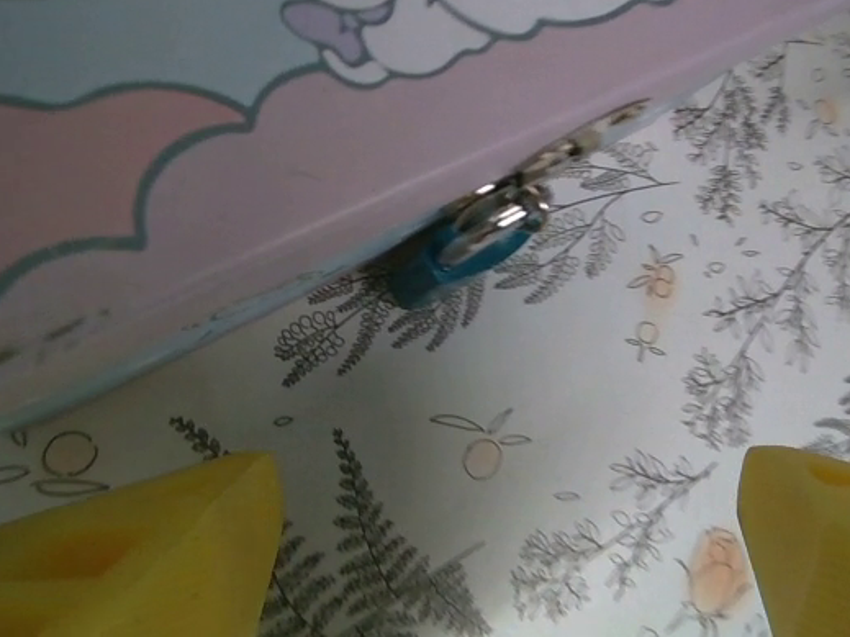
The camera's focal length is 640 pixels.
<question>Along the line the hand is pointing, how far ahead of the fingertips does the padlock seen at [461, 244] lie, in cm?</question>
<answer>~2.4 cm</answer>
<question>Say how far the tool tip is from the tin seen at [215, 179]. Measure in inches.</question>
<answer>~2.5 in</answer>
